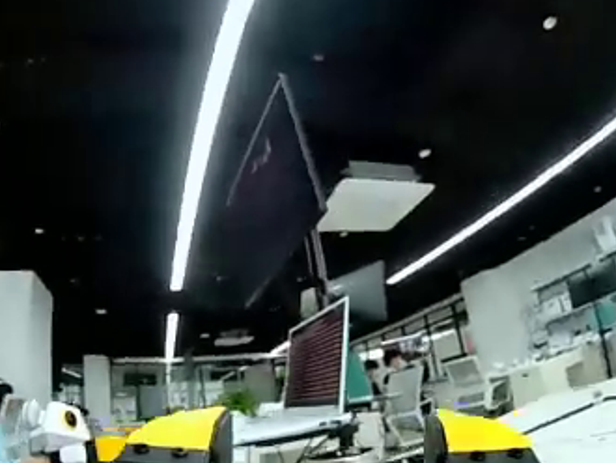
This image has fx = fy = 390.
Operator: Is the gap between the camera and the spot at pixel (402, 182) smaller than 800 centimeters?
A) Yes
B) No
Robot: A
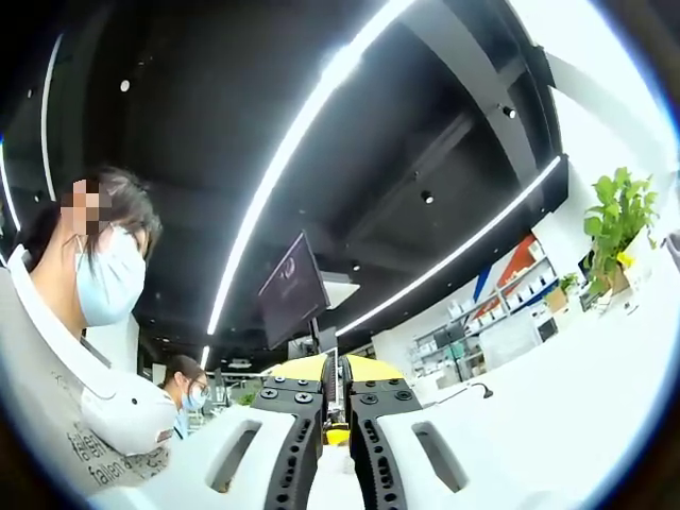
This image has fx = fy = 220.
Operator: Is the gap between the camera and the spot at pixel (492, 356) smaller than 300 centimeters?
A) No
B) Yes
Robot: B
